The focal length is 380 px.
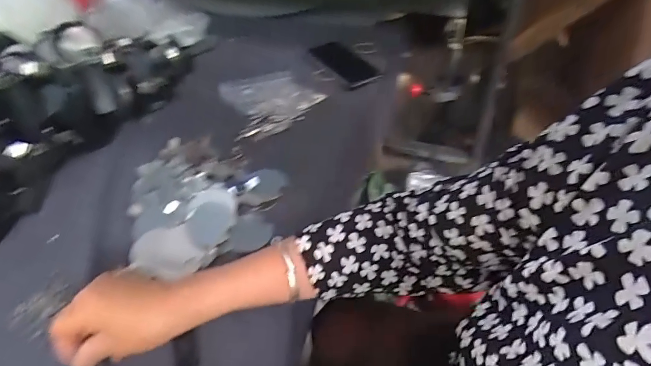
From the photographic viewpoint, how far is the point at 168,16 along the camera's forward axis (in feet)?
2.502

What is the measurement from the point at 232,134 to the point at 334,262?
33.9 cm

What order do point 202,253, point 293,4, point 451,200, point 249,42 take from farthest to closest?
1. point 293,4
2. point 249,42
3. point 202,253
4. point 451,200

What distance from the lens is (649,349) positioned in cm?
15.0

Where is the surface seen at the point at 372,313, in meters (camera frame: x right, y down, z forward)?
(0.057, 0.161, 0.463)

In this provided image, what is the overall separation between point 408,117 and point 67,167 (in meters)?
0.872

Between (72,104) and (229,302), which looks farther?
(72,104)

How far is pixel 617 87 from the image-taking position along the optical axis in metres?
0.213

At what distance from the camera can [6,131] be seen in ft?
1.663

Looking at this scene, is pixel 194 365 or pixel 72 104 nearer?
pixel 194 365

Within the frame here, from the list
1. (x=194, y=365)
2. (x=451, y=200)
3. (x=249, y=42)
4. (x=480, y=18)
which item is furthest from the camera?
(x=480, y=18)

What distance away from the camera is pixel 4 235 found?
17.45 inches

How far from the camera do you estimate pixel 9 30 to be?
0.709 metres

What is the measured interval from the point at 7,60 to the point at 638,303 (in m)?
0.735

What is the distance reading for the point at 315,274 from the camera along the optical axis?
33.9 centimetres

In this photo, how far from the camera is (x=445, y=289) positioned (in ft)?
1.149

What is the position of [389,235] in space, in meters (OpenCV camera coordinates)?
(0.059, 0.048, 0.344)

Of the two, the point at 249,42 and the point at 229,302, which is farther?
the point at 249,42

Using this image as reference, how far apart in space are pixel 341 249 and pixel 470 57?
113.3cm

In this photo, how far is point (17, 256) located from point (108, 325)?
243 millimetres

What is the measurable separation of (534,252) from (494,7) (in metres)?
1.028

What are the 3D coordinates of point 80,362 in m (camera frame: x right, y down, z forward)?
(-0.205, 0.150, 0.314)

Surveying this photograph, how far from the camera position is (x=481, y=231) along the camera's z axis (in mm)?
277
